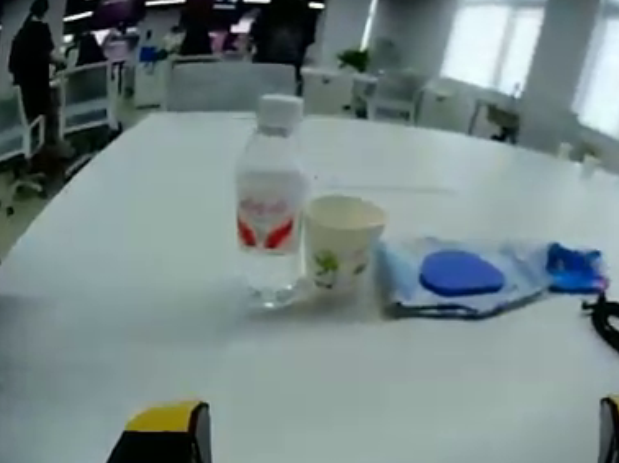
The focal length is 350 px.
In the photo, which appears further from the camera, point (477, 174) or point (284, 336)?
point (477, 174)

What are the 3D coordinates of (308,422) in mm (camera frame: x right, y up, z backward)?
(-6, -128, -210)

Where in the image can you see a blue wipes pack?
(573,269)

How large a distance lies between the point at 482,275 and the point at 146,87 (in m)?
5.211

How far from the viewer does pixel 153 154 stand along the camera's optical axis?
0.658 m

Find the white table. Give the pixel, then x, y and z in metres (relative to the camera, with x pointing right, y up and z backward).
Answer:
[377, 377], at (0.049, -0.112, -0.247)

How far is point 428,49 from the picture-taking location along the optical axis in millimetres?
4315

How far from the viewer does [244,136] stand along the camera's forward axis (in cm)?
80.1

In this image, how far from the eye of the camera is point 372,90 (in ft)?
10.073

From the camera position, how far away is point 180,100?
1.060 meters

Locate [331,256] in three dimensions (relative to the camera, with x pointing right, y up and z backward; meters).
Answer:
(0.019, -0.021, -0.297)

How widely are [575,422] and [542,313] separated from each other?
154 mm

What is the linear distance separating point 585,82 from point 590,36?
44.2 cm

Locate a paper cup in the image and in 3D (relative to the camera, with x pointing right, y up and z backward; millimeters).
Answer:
(339, 238), at (25, -5, -286)

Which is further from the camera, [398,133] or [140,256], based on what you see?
[398,133]

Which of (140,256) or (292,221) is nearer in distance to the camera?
(292,221)

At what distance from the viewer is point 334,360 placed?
26.1 cm

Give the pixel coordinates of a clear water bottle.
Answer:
(269, 218)

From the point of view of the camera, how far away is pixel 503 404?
217 millimetres

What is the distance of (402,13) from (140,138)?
19.021 ft

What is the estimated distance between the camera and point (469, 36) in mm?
3448
